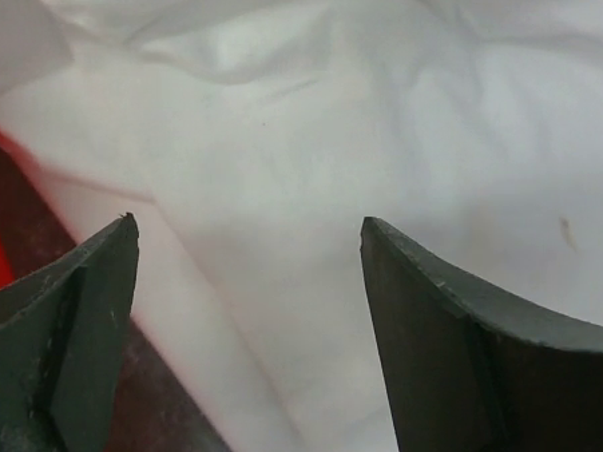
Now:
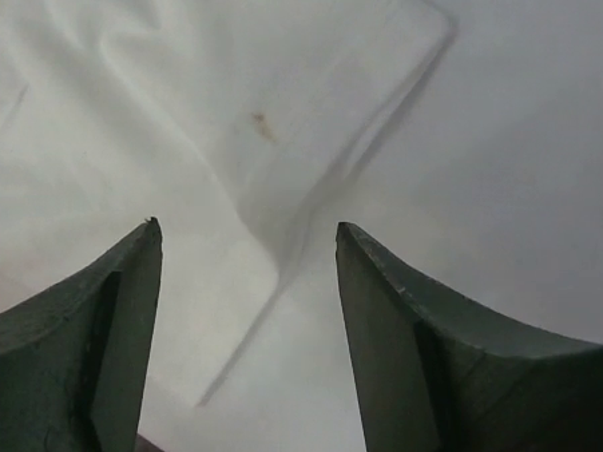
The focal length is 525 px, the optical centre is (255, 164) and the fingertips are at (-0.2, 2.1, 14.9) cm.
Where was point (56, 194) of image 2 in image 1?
[291, 191]
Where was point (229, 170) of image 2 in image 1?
[505, 251]
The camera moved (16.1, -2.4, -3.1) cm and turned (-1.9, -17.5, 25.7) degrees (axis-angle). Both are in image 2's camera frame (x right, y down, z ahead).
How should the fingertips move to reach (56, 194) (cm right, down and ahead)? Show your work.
Match in image 1: (291, 191)
Lens distortion: small
Without the rotation = (291, 191) rotated by (1.9, 17.5, -25.7) degrees = (460, 118)
Shift in x = 460 - 56 = 404 px
Pixels from centre = 460 - 255 = 205 px
Depth = (focal length * move right - pixels from centre * move ahead) / shift = (525 * 16.1 - 205 * (-3.1)) / 404 = (8452.5 - (-635.5)) / 404 = 9088 / 404 = 22.5 cm
Right of the camera = (x - centre x) * depth / focal length = (56 - 255) * 22.5 / 525 = -8.5 cm
Down from the camera = (y - centre y) * depth / focal length = (194 - 164) * 22.5 / 525 = 1.3 cm
Offset = (right, down, depth) - fingertips = (-8.5, 1.3, 22.5) - (-0.2, 2.1, 14.9) = (-8.3, -0.8, 7.6) cm
Would closing now pinch that exact spot? no
